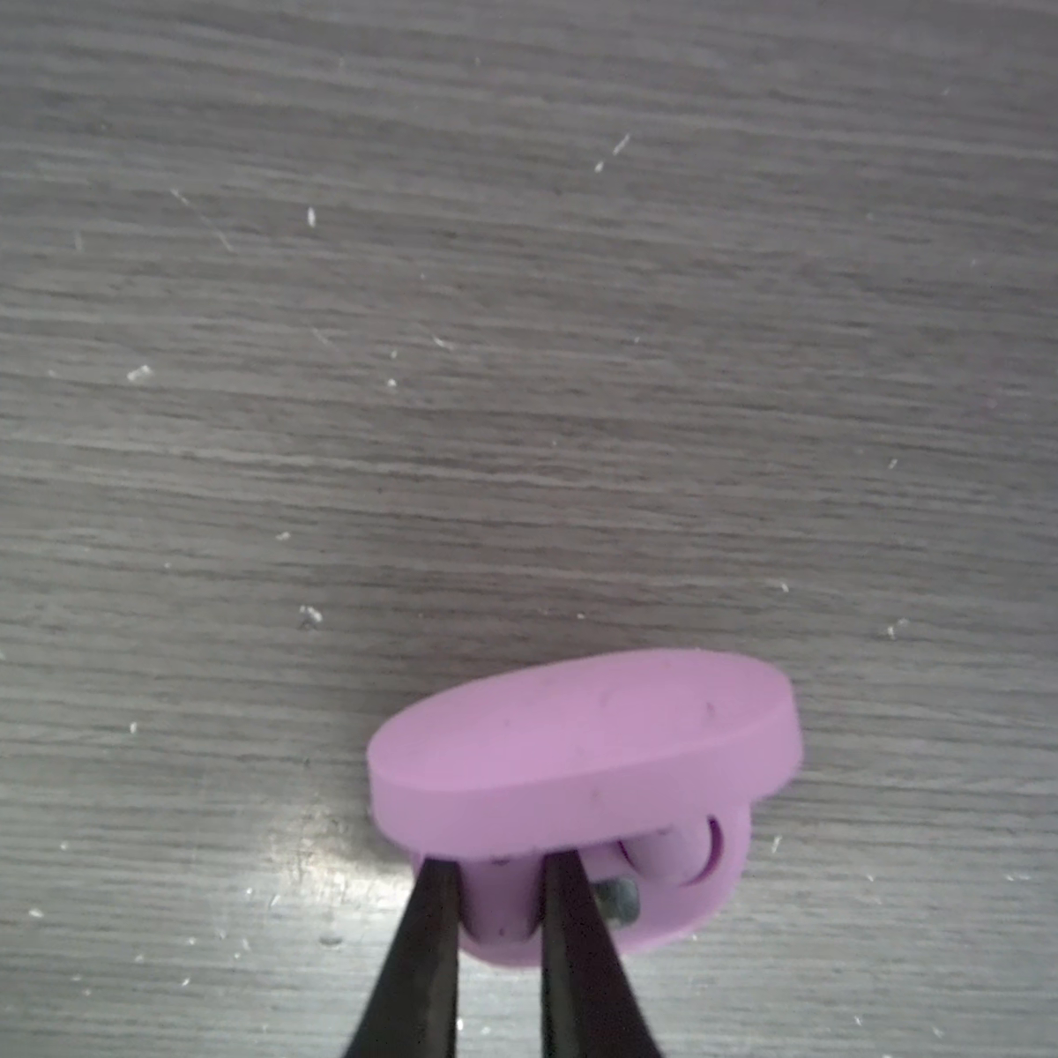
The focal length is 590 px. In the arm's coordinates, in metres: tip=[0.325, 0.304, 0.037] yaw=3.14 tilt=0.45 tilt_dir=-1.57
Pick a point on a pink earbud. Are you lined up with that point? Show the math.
Pink earbud: at (499, 908)
Spot straight below the gripper: (511, 871)
Gap right in the image ≈ -0.002 m
Gap up in the image ≈ 0.003 m
Image right, in the arm's axes = (cos(yaw), sin(yaw)) = (cos(3.14), sin(3.14)) = (-1.000, 0.002)
Image up, in the arm's axes = (-sin(yaw), cos(yaw)) = (-0.002, -1.000)
Move = gap right × image right + gap up × image up = -0.002 × (-1.000, 0.002) + 0.003 × (-0.002, -1.000) = (0.002, -0.003) m
Goal = tip + move = (0.325, 0.304) + (0.002, -0.003) = (0.327, 0.301) m
Length of the move = √(0.002² + (-0.003)²) = 0.004 m
Lined up (within 0.02 m)? 0.004 < 0.02, so yes
